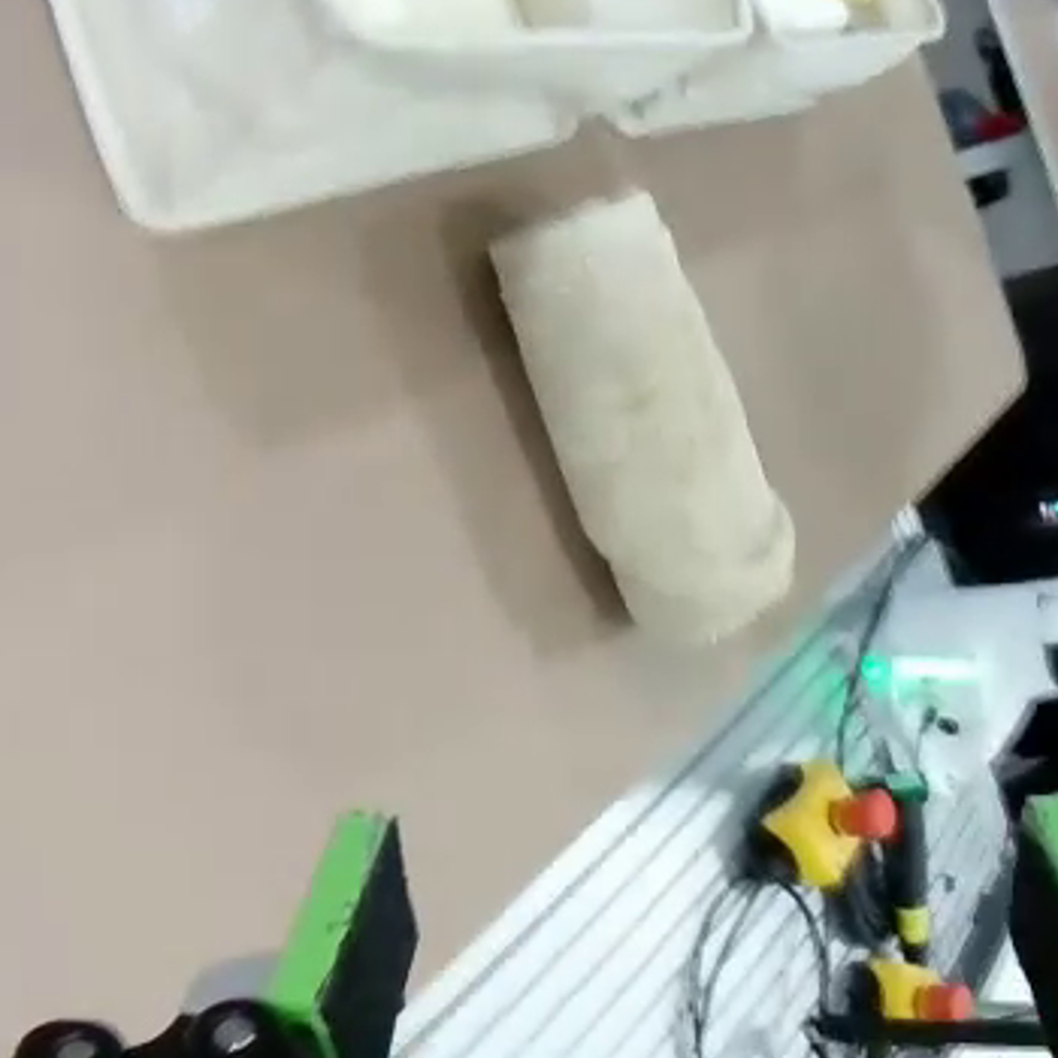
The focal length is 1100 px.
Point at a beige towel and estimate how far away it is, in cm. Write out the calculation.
Location: (675, 497)
Opposite edges: (560, 217), (732, 634)
Size in pixels = sqrt((732 - 560)^2 + (634 - 217)^2) = 451 px
True size ≈ 20.3 cm
Distance from the camera = focal length * true size / size in pixels = 1100 * 20.3 / 451 = 49.5 cm
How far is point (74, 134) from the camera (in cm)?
34.2
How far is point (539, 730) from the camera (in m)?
0.49
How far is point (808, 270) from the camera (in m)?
0.76
